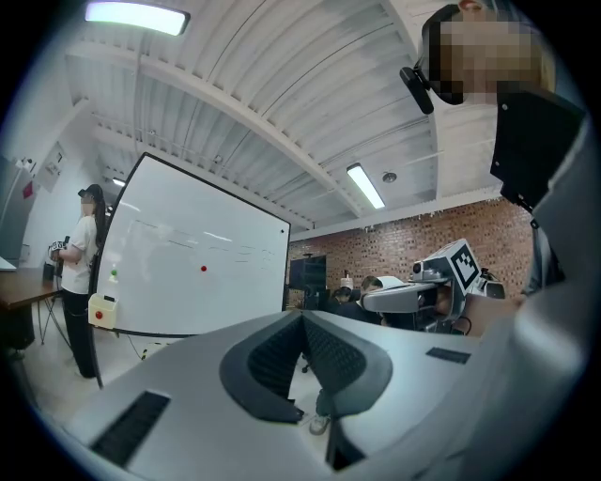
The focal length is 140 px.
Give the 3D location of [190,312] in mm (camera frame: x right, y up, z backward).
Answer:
(-633, -424, -623)

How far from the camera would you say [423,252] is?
2433mm

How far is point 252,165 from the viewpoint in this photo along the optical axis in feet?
7.931

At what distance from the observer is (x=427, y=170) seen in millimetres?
2051

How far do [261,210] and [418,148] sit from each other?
2552 mm

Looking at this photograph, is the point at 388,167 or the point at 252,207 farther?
the point at 388,167

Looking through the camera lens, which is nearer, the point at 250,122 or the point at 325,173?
the point at 250,122

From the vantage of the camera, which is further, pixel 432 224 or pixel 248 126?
pixel 432 224

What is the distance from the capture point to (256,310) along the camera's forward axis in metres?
0.978

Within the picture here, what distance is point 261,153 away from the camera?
7.015ft

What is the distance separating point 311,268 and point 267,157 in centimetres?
240.3

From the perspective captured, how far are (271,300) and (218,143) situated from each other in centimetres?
247.2

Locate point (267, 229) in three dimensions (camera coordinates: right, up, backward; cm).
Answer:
(-30.2, 6.7, -119.6)

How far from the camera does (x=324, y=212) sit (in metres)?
4.086

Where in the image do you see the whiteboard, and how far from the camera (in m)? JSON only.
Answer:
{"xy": [187, 253], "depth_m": 0.682}

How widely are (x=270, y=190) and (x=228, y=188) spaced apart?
95.3cm

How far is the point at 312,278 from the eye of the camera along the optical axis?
3.007 meters

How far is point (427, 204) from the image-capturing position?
257.6 cm
